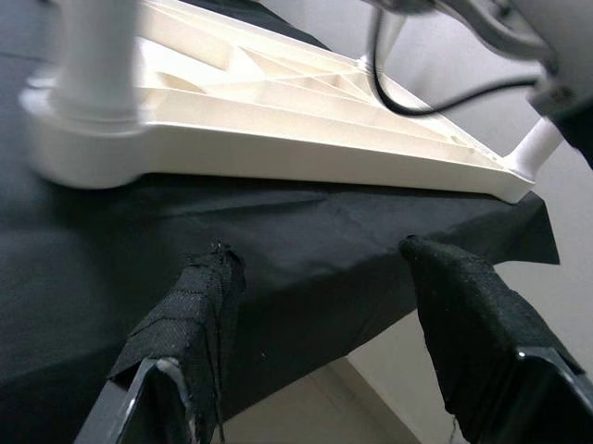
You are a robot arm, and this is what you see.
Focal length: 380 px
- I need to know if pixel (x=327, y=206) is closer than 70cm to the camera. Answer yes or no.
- Yes
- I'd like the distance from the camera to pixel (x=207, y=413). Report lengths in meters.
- Approximately 0.073m
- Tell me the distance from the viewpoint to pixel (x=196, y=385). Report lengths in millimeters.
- Approximately 66mm
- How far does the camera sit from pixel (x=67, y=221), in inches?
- Approximately 6.8in
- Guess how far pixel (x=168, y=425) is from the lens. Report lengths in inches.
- Approximately 2.5in
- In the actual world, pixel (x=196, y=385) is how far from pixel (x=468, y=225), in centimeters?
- Approximately 34.2cm
